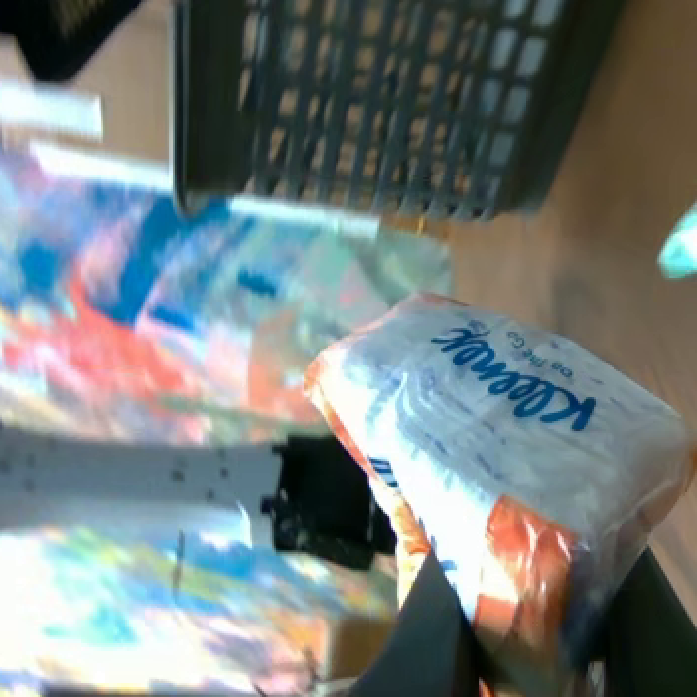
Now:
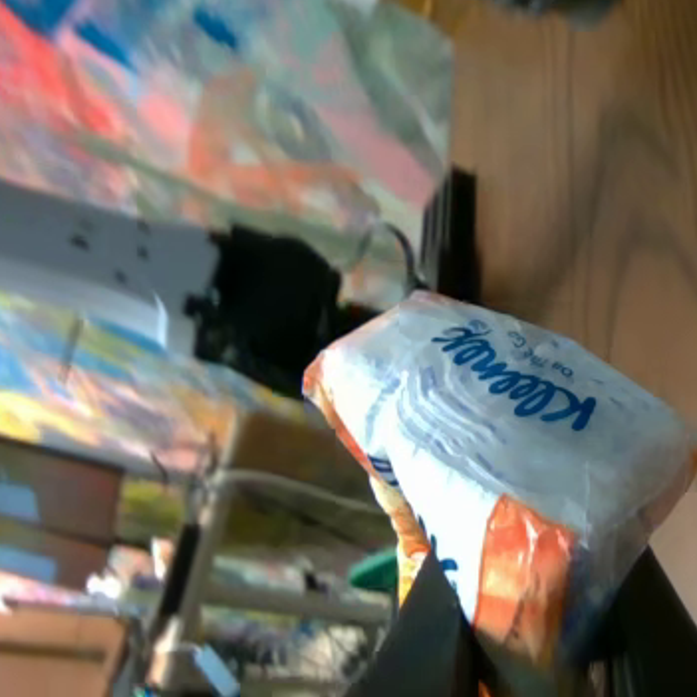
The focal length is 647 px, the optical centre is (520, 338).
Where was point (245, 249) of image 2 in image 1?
[300, 451]
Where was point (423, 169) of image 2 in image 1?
hidden
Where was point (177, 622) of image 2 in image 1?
out of view
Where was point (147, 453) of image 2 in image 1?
[250, 685]
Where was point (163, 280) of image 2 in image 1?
[242, 490]
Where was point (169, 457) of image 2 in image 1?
[270, 683]
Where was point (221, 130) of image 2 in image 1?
[273, 363]
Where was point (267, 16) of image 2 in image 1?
[295, 264]
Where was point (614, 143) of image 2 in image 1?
[565, 300]
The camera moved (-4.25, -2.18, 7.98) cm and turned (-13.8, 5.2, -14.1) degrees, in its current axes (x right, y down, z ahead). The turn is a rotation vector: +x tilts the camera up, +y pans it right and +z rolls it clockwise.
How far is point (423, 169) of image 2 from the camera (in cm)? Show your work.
Match in image 1: hidden, so can't triangulate
Estimated depth ≈ 101.8 cm
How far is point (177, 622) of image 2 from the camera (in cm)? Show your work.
Match in image 1: out of view, so can't triangulate
Estimated depth ≈ 113.8 cm
